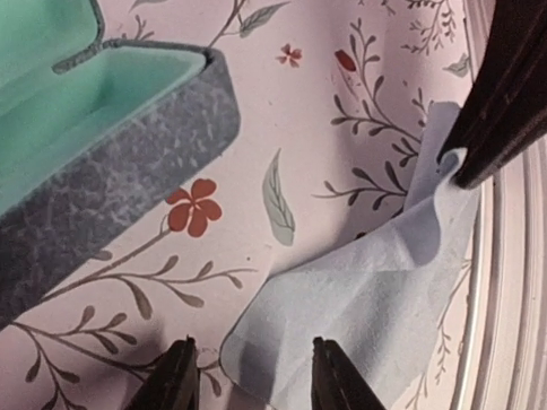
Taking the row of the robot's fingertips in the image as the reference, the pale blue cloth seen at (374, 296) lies above it.
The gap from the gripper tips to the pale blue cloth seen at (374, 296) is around 4.7 centimeters.
